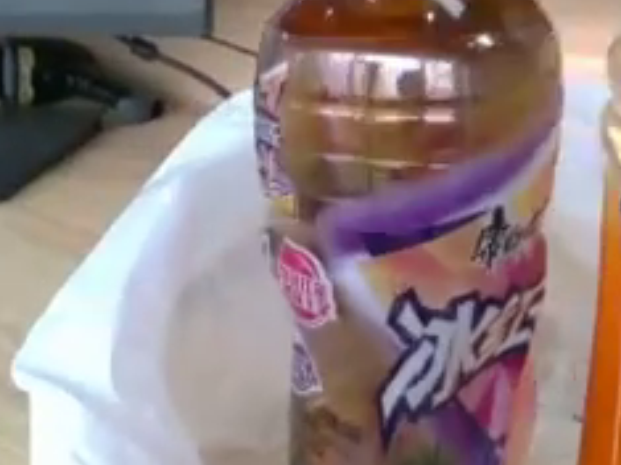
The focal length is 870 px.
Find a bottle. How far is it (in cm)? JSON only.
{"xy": [410, 51], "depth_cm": 15.7}
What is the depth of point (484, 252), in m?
0.17
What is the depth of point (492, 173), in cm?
16.0
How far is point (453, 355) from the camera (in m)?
0.17
